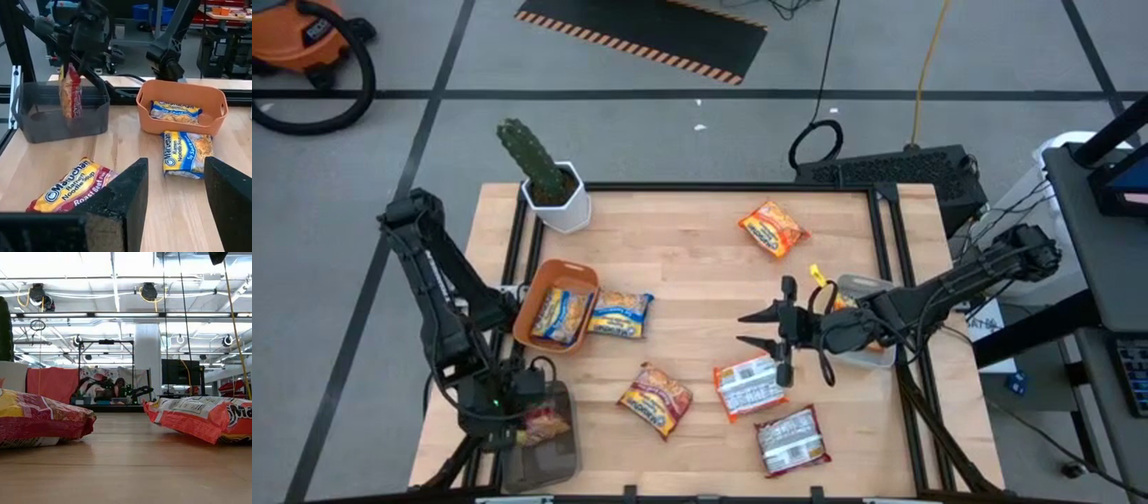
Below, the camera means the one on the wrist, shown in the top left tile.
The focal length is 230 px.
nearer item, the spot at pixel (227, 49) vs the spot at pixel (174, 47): spot at pixel (174, 47)
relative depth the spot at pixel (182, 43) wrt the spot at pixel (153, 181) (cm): 295.4
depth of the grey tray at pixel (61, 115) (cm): 48.1
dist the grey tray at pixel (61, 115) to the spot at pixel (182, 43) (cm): 329.6
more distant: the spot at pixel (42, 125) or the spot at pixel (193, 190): spot at pixel (42, 125)
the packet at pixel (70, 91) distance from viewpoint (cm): 47.6
